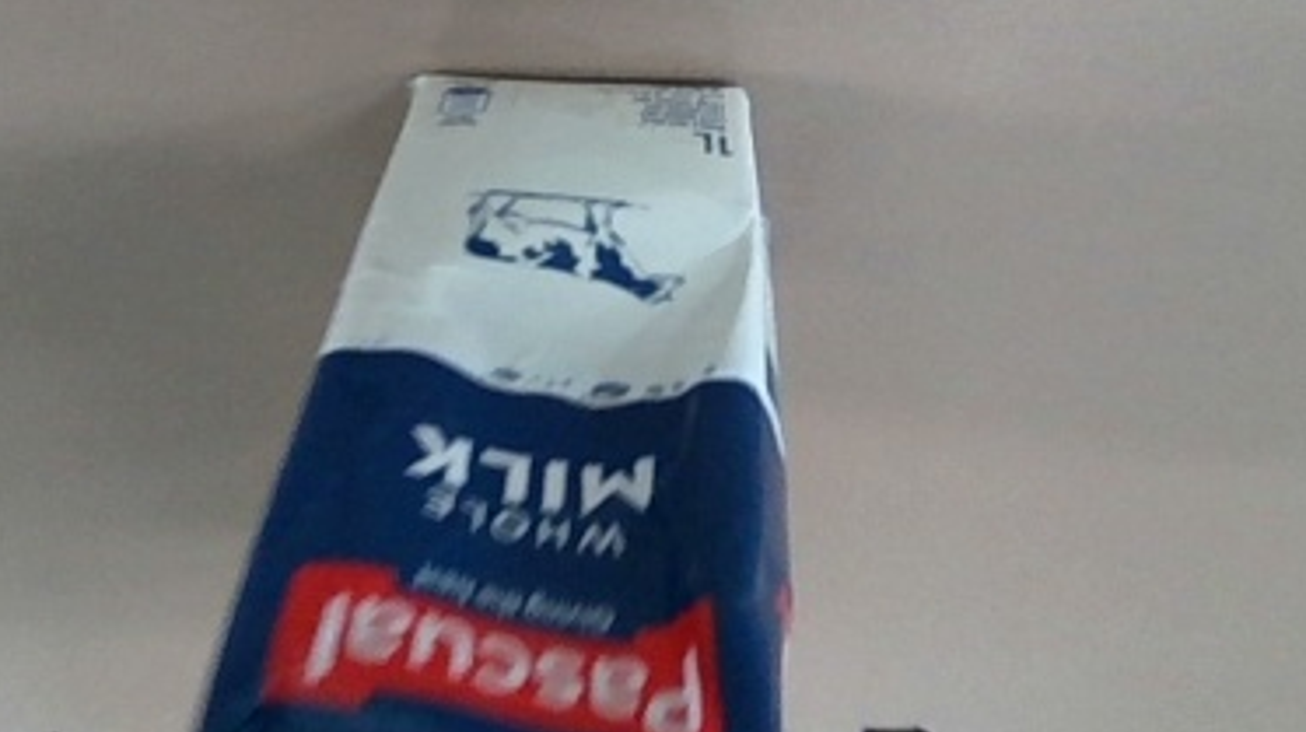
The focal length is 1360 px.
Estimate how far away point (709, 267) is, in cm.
24.7
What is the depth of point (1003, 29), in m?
0.301
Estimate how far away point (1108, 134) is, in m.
0.312
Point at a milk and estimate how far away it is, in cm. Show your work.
Pixel: (544, 576)
Opposite edges: (243, 584), (789, 584)
Size in the image = 789 - 243 = 546 px
Actual size ≈ 7.4 cm
Depth = focal length × actual size / size in the image = 1360 × 7.4 / 546 = 18.4 cm
